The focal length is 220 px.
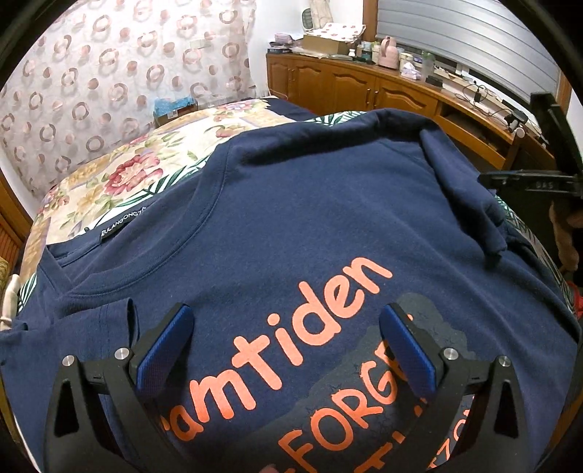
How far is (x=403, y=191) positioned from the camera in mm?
160

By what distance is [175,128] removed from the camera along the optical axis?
87.0 cm

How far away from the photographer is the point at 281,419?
0.078 m

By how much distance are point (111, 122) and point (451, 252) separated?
1893 mm

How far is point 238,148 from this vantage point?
0.552 ft

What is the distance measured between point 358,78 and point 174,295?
1384mm

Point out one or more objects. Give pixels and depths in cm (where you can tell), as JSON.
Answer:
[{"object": "circle-patterned curtain", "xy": [109, 73]}, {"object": "wooden cabinet", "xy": [364, 87], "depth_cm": 98.2}, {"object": "navy T-shirt", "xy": [292, 226], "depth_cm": 14.1}, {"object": "flowered bedspread", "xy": [120, 171], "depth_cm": 68.6}]

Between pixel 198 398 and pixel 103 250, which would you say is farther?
pixel 103 250

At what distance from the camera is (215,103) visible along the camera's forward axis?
147.1cm

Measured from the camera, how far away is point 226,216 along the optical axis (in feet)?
0.477

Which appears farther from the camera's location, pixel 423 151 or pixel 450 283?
pixel 423 151

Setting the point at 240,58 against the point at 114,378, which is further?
the point at 240,58

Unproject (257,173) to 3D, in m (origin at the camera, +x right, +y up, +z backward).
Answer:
(-0.021, 0.056, -0.169)

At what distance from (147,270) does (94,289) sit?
0.046 m

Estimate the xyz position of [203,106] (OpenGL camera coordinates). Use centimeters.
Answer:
(-63.8, 108.1, -143.3)

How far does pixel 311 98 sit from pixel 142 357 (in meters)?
1.718

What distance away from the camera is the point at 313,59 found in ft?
3.665

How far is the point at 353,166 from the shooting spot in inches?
6.87
